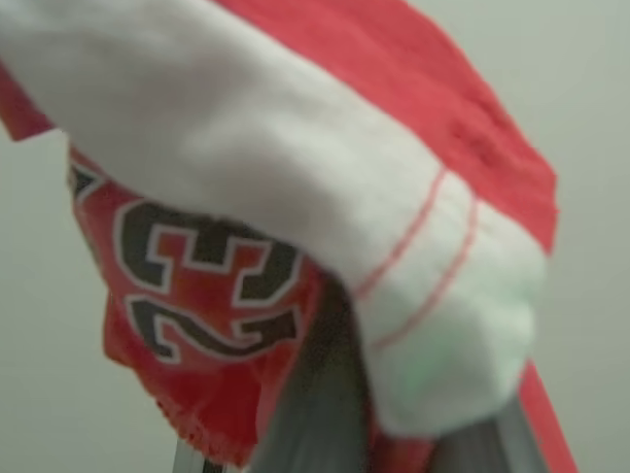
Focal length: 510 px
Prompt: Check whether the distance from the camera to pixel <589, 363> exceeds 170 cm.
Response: No

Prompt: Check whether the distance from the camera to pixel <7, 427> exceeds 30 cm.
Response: Yes

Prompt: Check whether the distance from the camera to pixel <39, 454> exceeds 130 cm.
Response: No

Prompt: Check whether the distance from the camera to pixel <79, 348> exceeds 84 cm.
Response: No

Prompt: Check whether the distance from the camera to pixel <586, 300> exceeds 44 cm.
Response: Yes

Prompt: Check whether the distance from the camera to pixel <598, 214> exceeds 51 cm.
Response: Yes

